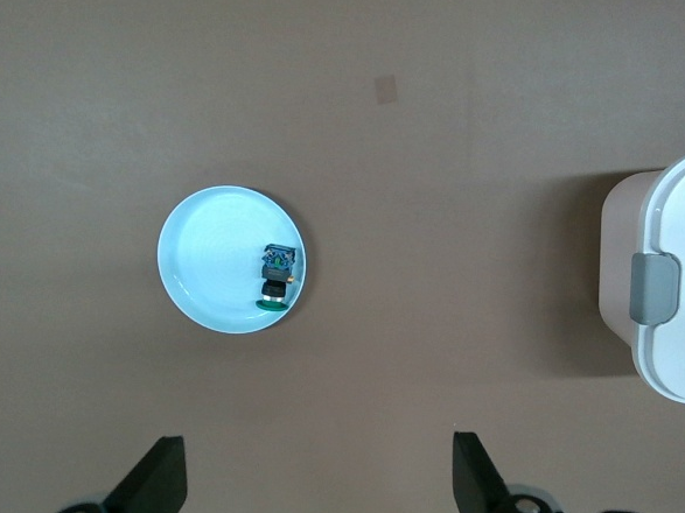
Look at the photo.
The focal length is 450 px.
How far away from the viewer does pixel 406,409 sit?
Options: 23.2 inches | 16.5 inches | 32.6 inches | 11.7 inches
=> 23.2 inches
the depth at pixel 190,153?
Options: 21.8 inches | 35.8 inches
=> 21.8 inches
What is the distance between the camera and pixel 307,465?
Options: 24.2 inches | 59.4 inches | 37.9 inches | 93.1 inches
=> 24.2 inches
By how much does the camera's distance to pixel 274,201 exceed its distance to pixel 623,267?
Options: 2.3 inches | 4.9 inches | 21.3 inches | 10.2 inches
=> 4.9 inches
